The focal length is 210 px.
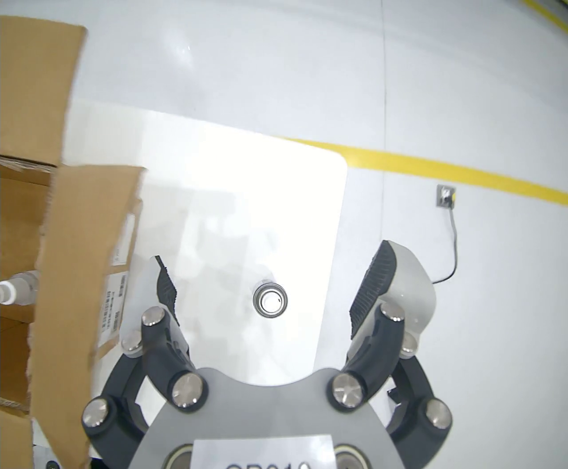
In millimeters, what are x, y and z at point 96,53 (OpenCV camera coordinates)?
(-795, -784, 868)

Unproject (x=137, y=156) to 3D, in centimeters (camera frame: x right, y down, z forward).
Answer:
(-21.7, -11.5, 33.0)

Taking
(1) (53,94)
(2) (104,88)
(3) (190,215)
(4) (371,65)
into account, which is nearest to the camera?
(1) (53,94)

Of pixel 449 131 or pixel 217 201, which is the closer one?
pixel 217 201

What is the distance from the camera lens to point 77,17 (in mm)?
867

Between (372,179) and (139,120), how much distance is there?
3.250 feet

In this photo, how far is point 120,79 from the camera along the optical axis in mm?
877

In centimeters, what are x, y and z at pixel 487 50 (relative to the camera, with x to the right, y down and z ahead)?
(136.6, -116.9, 119.7)

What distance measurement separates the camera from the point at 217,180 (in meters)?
0.348

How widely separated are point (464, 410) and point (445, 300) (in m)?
0.632

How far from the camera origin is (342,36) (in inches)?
41.49

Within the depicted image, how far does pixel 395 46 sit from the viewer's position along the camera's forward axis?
1.098 m

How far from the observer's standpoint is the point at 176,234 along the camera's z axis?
338 millimetres

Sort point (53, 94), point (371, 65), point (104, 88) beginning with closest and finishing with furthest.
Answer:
point (53, 94), point (104, 88), point (371, 65)

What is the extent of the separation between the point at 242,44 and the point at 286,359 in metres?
1.277

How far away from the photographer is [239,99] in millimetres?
954

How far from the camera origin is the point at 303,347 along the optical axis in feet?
1.208

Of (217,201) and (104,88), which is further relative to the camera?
(104,88)

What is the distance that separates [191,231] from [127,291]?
0.134 m

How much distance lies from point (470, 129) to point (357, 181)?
2.661 feet

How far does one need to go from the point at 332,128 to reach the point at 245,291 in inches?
37.17

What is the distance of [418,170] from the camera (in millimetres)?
1081

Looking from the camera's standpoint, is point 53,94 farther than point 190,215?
No
